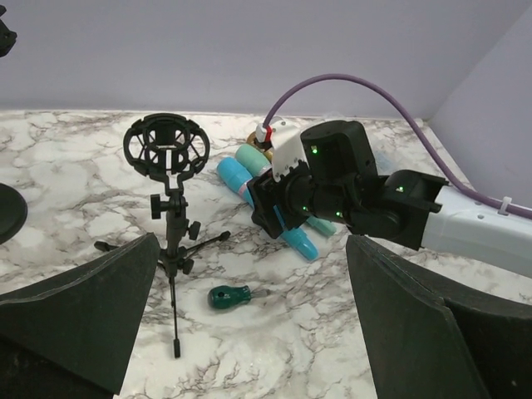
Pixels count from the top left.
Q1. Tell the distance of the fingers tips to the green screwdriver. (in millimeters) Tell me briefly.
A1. 326mm from the fingertips.

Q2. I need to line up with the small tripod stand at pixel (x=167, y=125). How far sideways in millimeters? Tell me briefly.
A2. 110mm left or so.

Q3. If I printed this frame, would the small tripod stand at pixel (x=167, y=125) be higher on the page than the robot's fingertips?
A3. Yes.

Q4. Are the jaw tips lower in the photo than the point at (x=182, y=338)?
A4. No.

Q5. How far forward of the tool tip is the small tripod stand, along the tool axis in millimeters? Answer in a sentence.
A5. That'd be 228mm.

